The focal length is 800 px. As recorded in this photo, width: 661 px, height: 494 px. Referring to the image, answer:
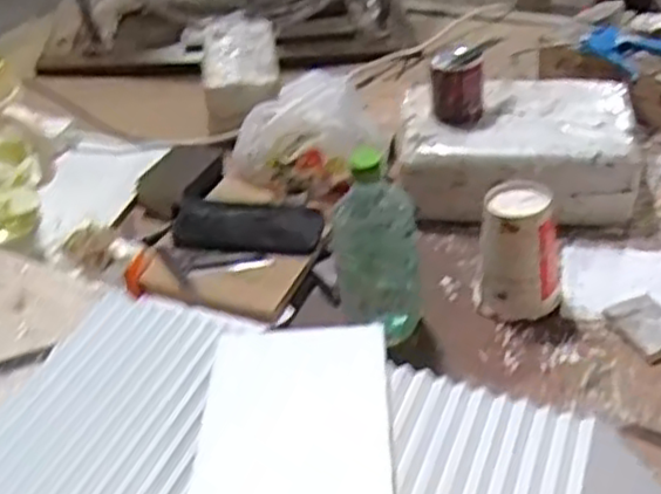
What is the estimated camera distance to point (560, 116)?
37.47 inches

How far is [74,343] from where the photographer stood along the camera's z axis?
2.267ft

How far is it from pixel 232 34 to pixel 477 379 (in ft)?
2.329

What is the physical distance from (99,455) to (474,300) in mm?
414

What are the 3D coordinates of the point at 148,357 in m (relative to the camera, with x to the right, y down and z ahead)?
(-0.152, 0.092, 0.663)

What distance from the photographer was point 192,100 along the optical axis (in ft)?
4.309

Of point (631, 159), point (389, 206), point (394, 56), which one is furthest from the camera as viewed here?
point (394, 56)

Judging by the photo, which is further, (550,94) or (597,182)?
(550,94)

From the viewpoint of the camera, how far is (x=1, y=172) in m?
0.920

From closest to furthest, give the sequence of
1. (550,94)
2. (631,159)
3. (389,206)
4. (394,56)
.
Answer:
(389,206) → (631,159) → (550,94) → (394,56)

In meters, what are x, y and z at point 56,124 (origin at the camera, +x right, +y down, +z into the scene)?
(-0.381, -0.171, 1.103)

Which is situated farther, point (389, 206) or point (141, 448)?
point (389, 206)

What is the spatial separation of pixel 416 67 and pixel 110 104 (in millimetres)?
514

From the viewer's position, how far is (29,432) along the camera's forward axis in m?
0.625

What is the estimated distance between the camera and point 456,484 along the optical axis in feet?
1.744

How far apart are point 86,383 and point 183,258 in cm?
25.7

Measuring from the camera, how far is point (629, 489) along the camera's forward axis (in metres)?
0.712

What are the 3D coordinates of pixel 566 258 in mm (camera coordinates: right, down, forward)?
(261, 12, 883)

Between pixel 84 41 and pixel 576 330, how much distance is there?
936 millimetres

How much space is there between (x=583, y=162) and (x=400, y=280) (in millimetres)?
266

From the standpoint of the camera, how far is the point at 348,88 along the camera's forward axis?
1.019 metres

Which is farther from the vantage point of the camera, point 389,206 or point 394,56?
point 394,56

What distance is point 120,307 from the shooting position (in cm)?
72.7
